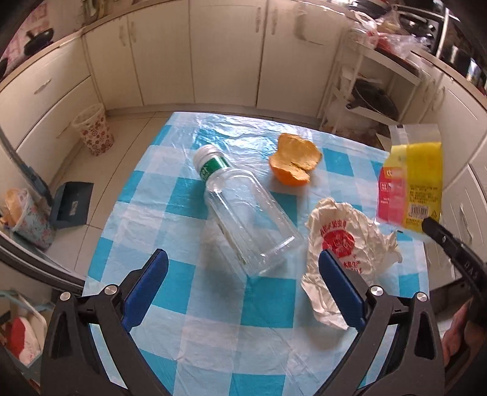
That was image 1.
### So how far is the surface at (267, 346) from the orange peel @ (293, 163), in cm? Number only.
22.2

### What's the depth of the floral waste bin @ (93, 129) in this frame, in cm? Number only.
70.8

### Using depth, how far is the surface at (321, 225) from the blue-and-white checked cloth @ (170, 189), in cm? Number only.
18.1

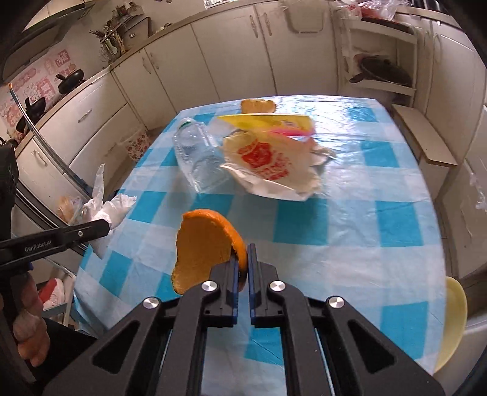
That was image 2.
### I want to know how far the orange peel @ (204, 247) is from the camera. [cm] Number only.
12.4

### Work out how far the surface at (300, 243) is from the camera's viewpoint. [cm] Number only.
16.9

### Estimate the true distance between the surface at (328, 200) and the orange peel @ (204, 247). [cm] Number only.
13.8

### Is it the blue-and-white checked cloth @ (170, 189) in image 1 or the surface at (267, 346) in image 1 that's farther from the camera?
blue-and-white checked cloth @ (170, 189) in image 1

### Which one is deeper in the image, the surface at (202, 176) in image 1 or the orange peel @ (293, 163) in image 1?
orange peel @ (293, 163) in image 1

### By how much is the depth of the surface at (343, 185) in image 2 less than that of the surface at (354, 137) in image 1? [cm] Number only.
60.8

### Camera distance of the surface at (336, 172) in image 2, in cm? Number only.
20.5

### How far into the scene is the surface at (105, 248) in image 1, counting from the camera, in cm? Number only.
17.0

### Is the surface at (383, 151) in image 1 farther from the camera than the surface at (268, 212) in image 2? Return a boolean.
true

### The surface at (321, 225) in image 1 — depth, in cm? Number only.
18.3

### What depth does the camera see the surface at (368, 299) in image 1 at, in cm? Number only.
6.1

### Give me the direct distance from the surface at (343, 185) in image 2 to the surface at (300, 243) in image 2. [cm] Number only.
8.8

